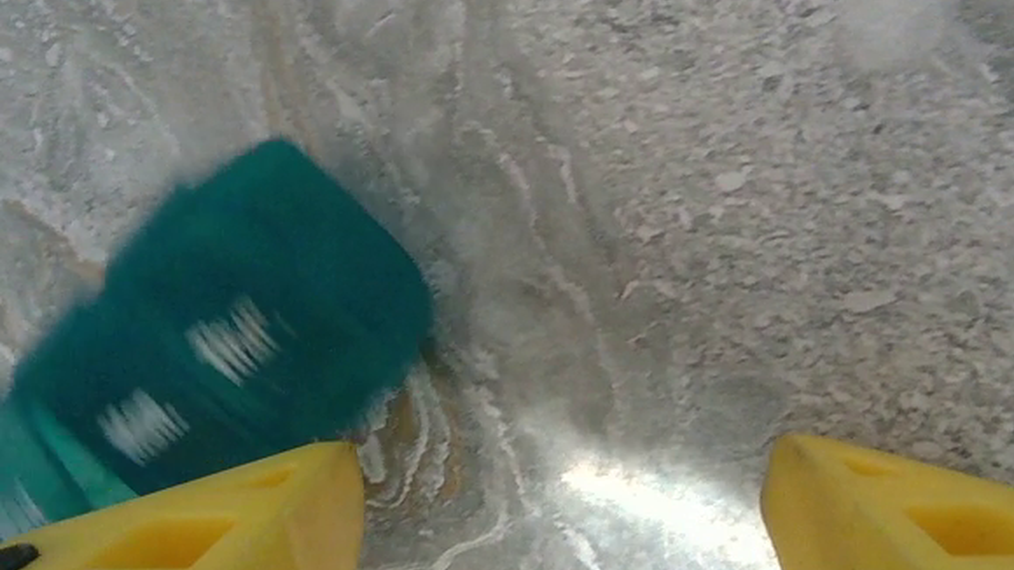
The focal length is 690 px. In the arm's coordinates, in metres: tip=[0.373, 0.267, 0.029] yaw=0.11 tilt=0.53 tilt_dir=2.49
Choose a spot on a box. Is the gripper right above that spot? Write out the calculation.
Box: at (229, 319)
Where the gripper would land: (597, 439)
Offset right in the picture: about -0.045 m
Offset up in the picture: about 0.021 m
Picture right, in the arm's axes = (cos(yaw), sin(yaw)) = (cos(0.11), sin(0.11)) = (0.994, 0.110)
Picture up, in the arm's axes = (-sin(yaw), cos(yaw)) = (-0.110, 0.994)
Move = offset right * picture right + offset up * picture up = -0.045 * (0.994, 0.110) + 0.021 * (-0.110, 0.994) = (-0.047, 0.016) m
Goal = tip + move = (0.373, 0.267) + (-0.047, 0.016) = (0.326, 0.283) m
Distance to move = sqrt((-0.047)^2 + 0.016^2) = 0.050 m
Lined up (within 0.02 m)? 0.050 >= 0.02, so no
